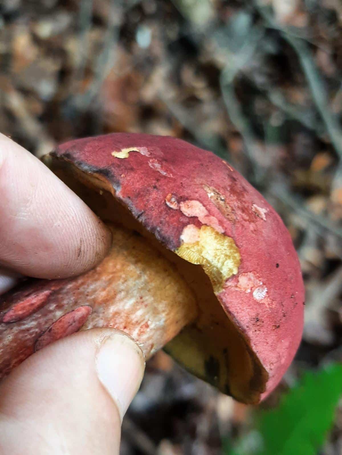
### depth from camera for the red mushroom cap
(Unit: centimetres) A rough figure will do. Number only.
9

